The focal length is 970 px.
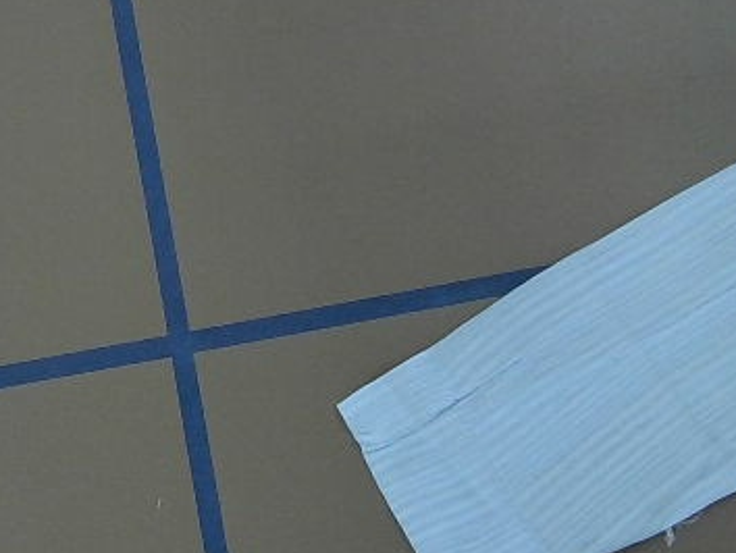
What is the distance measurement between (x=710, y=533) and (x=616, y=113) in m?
0.191

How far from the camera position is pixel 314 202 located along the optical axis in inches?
17.32

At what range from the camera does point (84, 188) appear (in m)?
0.429

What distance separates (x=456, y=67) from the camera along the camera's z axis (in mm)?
458

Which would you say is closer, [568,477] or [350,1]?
[568,477]

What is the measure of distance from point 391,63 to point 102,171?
143 mm

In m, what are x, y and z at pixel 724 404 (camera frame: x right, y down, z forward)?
(0.155, 0.056, 0.443)

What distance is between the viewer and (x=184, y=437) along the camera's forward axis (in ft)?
1.364

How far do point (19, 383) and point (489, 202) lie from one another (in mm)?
226

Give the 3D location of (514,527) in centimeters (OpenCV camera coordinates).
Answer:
(6.2, 10.7, 42.2)

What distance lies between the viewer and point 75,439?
41.0cm

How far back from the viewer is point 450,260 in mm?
443

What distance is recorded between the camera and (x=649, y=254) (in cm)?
45.1

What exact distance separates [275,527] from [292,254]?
4.71 inches

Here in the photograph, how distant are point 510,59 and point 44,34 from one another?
0.218 m

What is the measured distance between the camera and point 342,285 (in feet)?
1.427

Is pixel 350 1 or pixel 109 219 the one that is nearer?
pixel 109 219

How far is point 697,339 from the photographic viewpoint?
1.465 feet

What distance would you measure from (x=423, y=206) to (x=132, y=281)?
0.136 meters

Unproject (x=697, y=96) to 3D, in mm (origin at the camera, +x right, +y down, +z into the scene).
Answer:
(152, -84, 469)
